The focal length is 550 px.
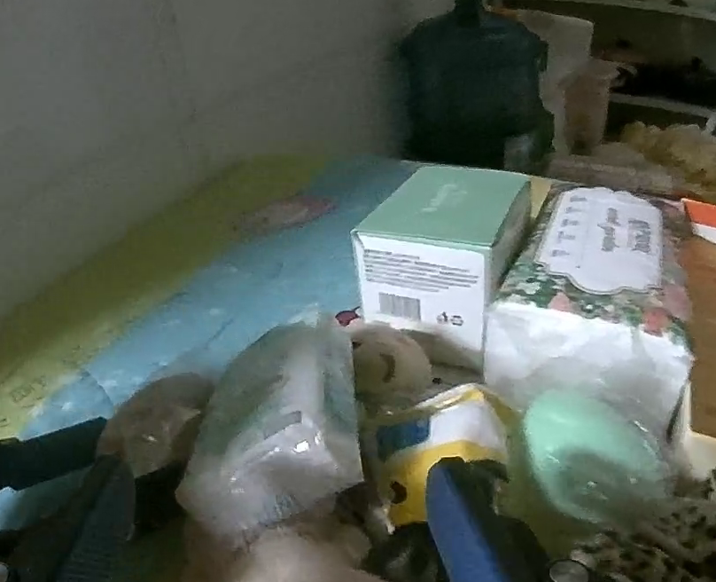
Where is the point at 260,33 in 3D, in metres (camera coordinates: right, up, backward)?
(-0.108, 0.309, -0.594)

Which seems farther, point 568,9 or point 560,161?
point 568,9

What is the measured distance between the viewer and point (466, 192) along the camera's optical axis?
0.883 feet

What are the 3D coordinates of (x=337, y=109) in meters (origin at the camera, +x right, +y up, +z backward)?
(-0.026, 0.271, -0.789)

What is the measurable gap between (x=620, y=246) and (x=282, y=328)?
0.154 metres

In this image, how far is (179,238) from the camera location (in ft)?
1.385

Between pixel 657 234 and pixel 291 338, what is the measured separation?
184 millimetres

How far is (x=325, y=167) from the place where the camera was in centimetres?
52.9

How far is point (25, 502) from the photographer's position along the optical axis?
0.654 feet

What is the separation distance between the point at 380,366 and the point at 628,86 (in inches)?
77.46

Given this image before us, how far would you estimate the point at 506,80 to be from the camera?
937 mm

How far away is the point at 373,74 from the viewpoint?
0.893 metres

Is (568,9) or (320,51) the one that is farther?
(568,9)

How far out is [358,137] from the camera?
871 mm

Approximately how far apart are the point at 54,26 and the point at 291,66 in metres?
0.362

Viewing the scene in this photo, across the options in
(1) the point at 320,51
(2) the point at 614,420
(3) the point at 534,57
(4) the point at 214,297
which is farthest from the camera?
(3) the point at 534,57

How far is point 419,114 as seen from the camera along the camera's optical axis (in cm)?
103.9

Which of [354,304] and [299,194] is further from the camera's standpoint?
[299,194]

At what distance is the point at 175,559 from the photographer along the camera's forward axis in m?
0.179

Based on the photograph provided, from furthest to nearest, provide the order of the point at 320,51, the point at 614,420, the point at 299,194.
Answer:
the point at 320,51
the point at 299,194
the point at 614,420

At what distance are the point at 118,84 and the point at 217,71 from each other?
14.1cm

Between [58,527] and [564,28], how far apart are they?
1390mm

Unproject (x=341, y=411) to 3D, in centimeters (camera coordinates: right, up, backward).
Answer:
(-0.4, -3.5, -15.6)
